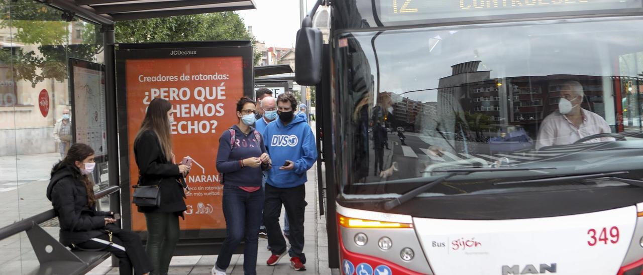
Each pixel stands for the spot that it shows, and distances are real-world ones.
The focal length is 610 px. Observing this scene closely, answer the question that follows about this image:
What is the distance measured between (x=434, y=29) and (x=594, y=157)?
1.26 metres

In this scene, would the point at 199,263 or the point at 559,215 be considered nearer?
the point at 559,215

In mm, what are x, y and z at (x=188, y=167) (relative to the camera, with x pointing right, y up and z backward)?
(-1151, -259, -5270)

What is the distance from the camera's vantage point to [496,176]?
3.63 meters

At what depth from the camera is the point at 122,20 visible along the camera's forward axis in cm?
669

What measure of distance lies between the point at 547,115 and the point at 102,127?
4.46m

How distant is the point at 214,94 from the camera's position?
6.33m

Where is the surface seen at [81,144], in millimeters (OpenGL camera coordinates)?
(-1884, -57, -4766)

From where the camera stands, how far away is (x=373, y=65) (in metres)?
3.82

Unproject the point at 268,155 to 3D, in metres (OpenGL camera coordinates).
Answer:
(-0.49, -0.17, -5.55)

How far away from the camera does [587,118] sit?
3.90m

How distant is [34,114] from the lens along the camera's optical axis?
5012 mm

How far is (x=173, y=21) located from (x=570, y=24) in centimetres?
1582

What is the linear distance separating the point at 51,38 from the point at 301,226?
2.99 meters

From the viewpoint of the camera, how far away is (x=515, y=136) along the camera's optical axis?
3771 millimetres

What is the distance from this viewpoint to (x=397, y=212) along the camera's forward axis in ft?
11.8

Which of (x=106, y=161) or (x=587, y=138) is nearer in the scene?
(x=587, y=138)

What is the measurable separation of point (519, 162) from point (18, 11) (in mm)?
3947

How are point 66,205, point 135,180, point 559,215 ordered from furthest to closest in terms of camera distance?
point 135,180
point 66,205
point 559,215

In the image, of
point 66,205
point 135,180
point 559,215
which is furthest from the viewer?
point 135,180

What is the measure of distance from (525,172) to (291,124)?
3054 millimetres

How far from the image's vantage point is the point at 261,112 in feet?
27.1
